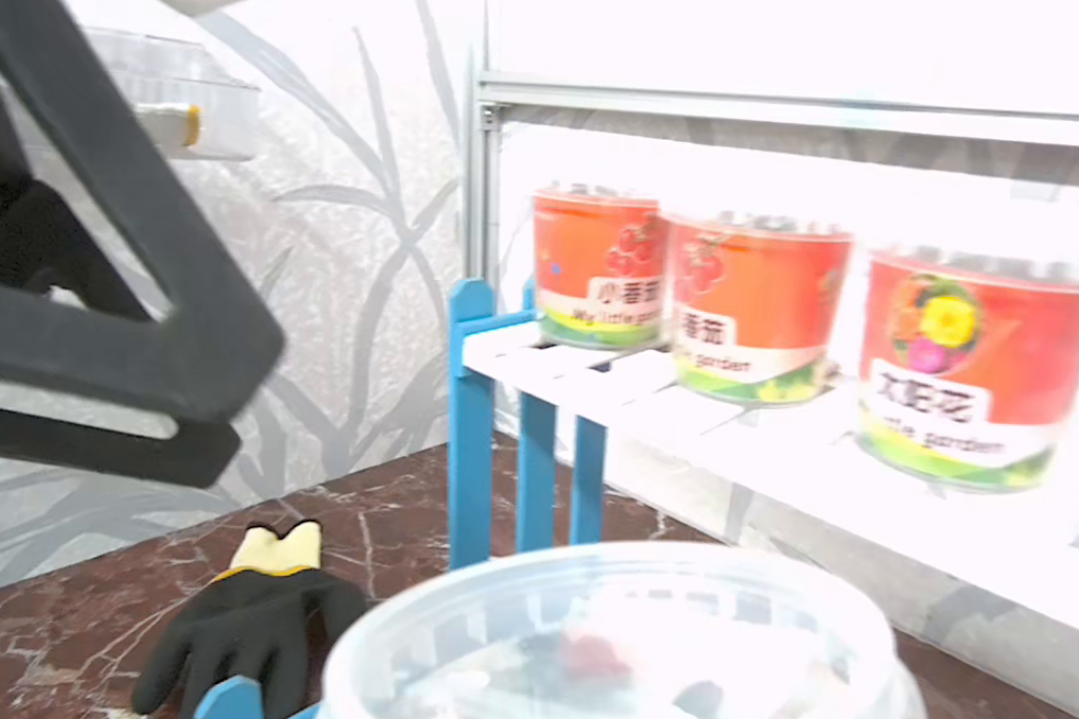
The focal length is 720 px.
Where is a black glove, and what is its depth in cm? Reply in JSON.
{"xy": [237, 631], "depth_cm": 49.6}
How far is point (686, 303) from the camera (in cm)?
23.5
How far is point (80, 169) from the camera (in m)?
0.094
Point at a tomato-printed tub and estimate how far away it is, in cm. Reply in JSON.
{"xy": [597, 229], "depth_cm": 26.0}
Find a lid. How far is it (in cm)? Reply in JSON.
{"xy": [1014, 238], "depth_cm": 16.6}
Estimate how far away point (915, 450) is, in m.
0.192
